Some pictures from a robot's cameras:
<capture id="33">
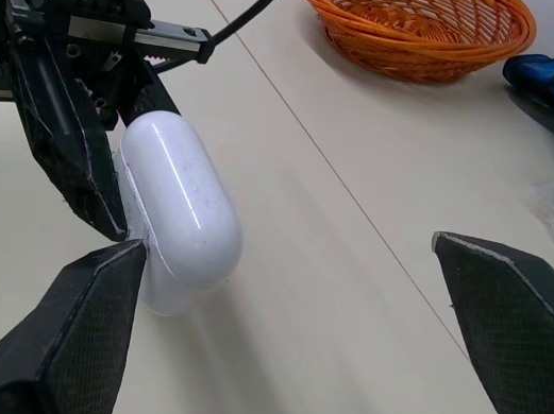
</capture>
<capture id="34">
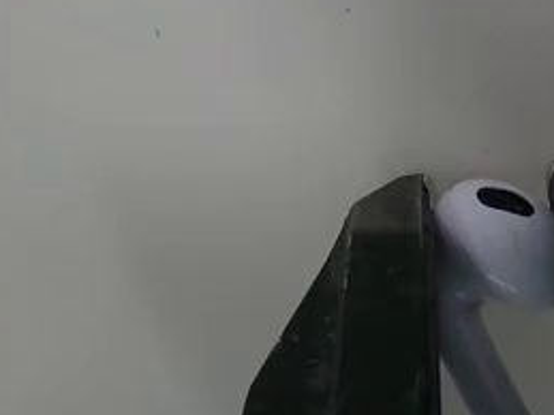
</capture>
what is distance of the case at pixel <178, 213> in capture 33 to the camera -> 10.3 centimetres
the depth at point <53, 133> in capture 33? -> 11.9 centimetres
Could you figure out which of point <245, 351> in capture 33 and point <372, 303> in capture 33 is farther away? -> Point <372, 303> in capture 33
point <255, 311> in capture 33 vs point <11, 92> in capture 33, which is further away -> Point <255, 311> in capture 33
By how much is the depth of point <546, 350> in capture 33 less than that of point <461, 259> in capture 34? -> 2.7 centimetres
